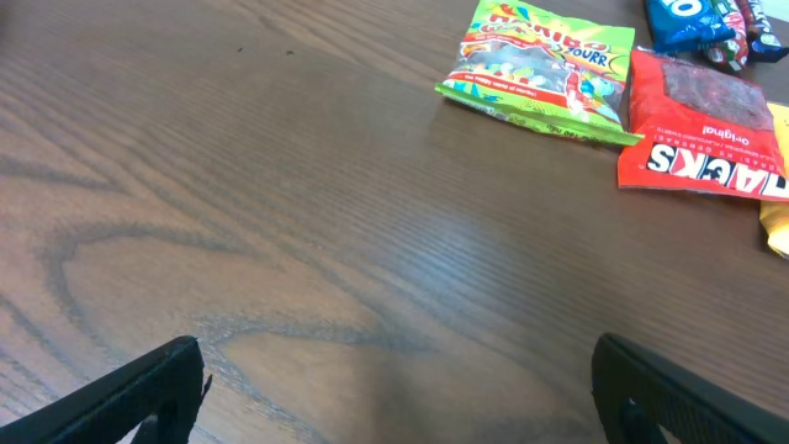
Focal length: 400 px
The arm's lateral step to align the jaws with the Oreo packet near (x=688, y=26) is 0.261 meters right.
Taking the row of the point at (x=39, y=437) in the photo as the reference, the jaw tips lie above it.
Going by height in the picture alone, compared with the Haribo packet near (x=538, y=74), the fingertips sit lower.
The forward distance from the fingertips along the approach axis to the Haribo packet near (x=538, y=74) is 0.239 meters.
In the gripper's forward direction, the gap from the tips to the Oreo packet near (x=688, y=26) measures 0.321 meters.
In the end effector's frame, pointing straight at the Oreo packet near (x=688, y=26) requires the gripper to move up.
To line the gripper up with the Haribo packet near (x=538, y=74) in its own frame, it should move 0.106 meters right and 0.047 meters up.
